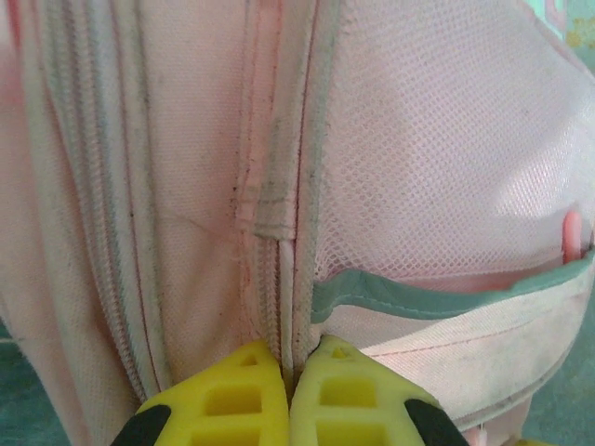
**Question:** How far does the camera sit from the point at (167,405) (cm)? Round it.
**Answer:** 6 cm or so.

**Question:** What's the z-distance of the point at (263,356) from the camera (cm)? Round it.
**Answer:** The depth is 8 cm.

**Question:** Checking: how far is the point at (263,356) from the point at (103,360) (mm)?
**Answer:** The distance is about 49 mm.

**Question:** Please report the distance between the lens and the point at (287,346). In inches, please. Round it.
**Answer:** I'd estimate 3 in.

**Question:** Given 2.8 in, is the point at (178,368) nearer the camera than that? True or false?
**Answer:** false

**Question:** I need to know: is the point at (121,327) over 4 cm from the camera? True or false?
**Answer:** true

